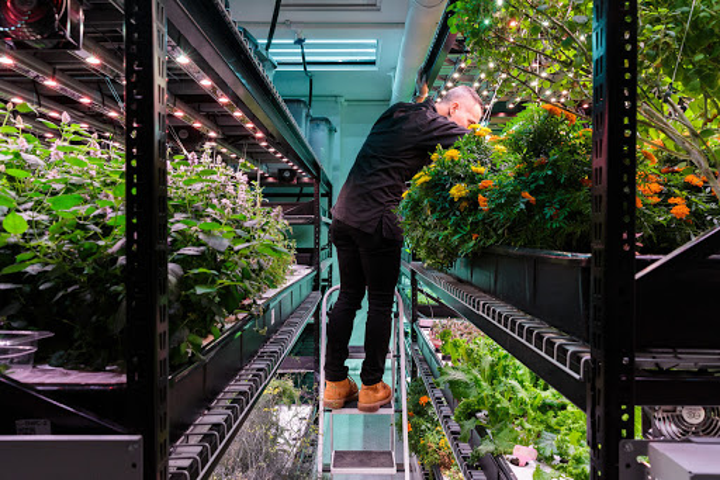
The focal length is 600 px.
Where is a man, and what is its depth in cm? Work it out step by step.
Position in the image: (383, 232)
Edges: (332, 407), (419, 103)
Size in pixels = √((419 - 332)² + (407 - 103)²) = 316 px
True size ≈ 161.5 cm
Distance = focal length · true size / size in pixels = 600 · 161.5 / 316 = 306.6 cm
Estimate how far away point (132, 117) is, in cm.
146.0
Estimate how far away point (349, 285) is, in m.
3.21
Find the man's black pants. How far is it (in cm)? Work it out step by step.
Position in the image: (355, 282)
Edges: (363, 383), (367, 234)
Size in pixels = √((367 - 363)² + (383 - 234)²) = 149 px
True size ≈ 77.8 cm
Distance = focal length · true size / size in pixels = 600 · 77.8 / 149 = 313.3 cm
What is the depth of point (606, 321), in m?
1.41
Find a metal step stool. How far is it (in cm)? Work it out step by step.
Position in the image: (350, 408)
Edges: (363, 473), (395, 290)
Size in pixels = √((395 - 363)² + (473 - 290)²) = 186 px
True size ≈ 105.0 cm
Distance = focal length · true size / size in pixels = 600 · 105.0 / 186 = 338.7 cm
